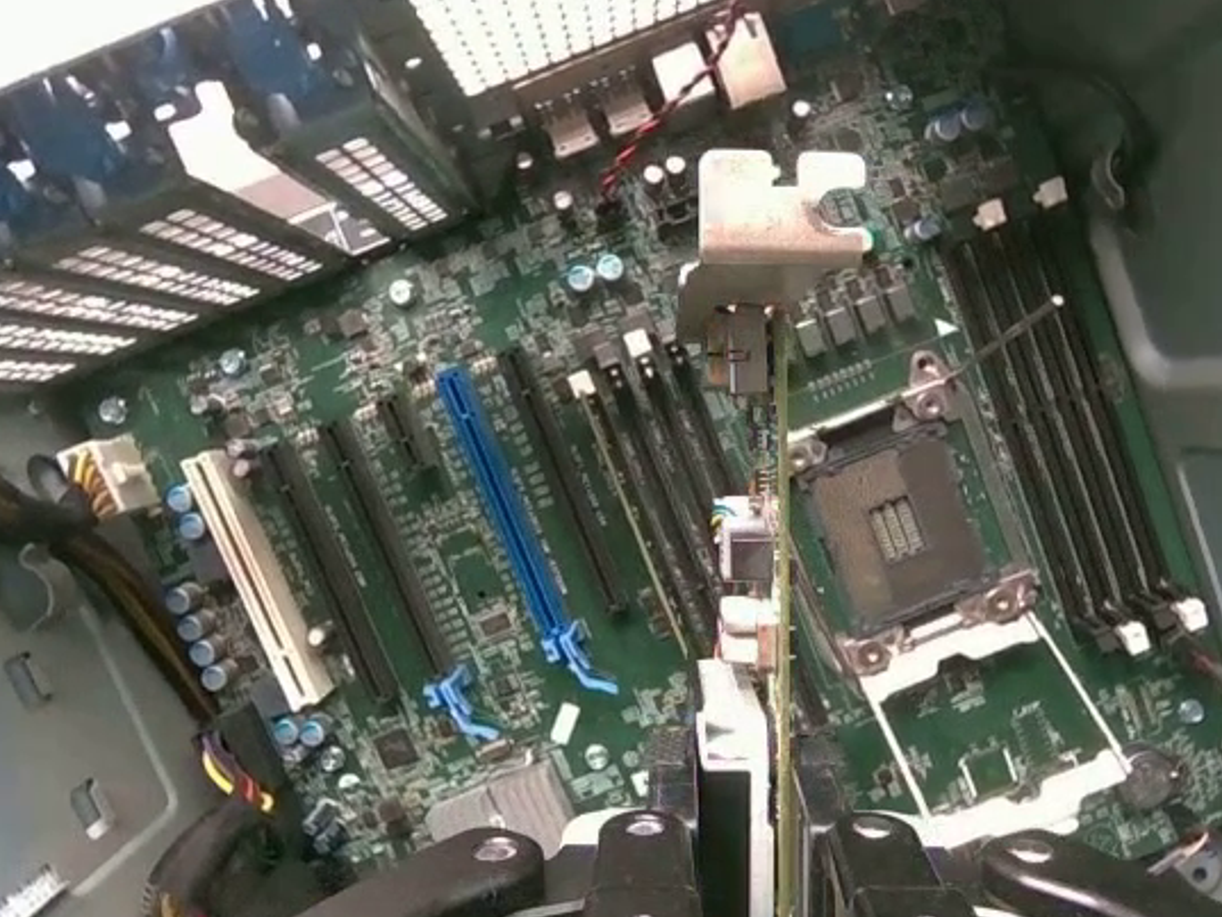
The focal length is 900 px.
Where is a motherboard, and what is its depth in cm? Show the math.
Location: (465, 456)
Edge pixels: (262, 712), (1125, 371)
Size in pixels = √((1125 - 262)² + (712 - 371)²) = 928 px
Physical size ≈ 30.7 cm
Distance from the camera = focal length × physical size / size in pixels = 900 × 30.7 / 928 = 29.8 cm
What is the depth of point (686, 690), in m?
0.299
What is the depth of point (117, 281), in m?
0.216
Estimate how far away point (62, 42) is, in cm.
13.4
